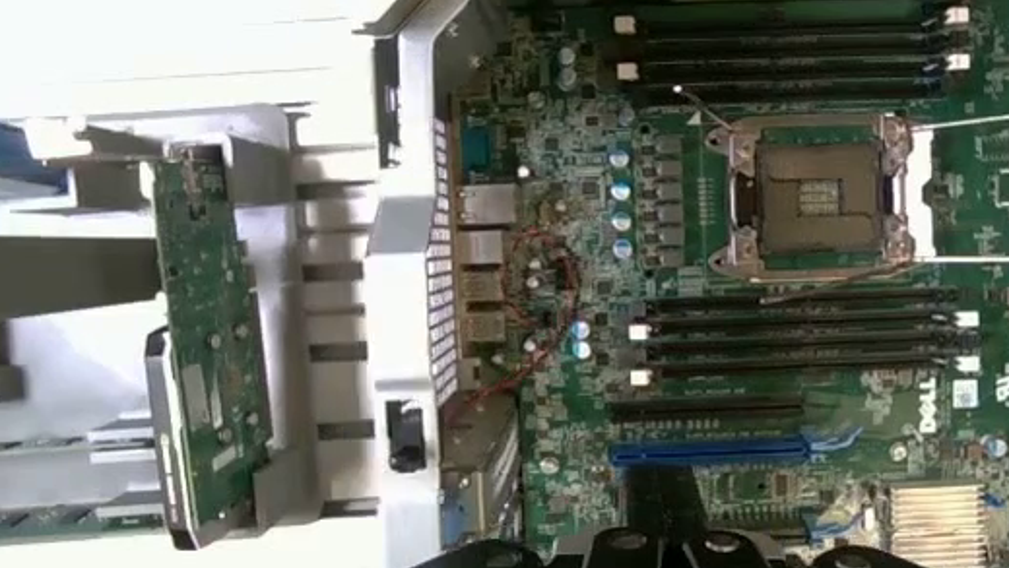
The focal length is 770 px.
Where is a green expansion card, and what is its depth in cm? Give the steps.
Pixel: (204, 363)
Edges: (184, 147), (222, 533)
Span in pixels = sqrt((222 - 184)^2 + (533 - 147)^2) = 388 px
Actual span ≈ 16.2 cm
Depth = focal length * actual span / span in pixels = 770 * 16.2 / 388 = 32.1 cm
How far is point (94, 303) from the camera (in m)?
0.315
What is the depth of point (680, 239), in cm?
34.9
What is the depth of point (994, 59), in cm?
35.0
